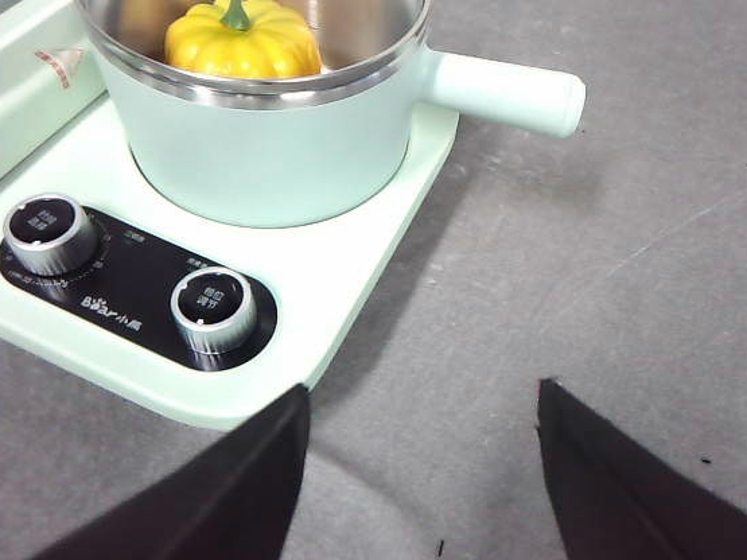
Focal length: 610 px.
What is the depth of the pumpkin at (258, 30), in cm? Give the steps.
Real size ≈ 7.2 cm
Edges: (167, 30), (310, 30)
Apparent size = 310 − 167 = 143 px
Distance = focal length × real size ÷ apparent size = 610 × 7.2 ÷ 143 = 30.7 cm
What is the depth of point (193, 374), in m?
0.26
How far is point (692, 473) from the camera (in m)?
0.32
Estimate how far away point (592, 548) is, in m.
0.09
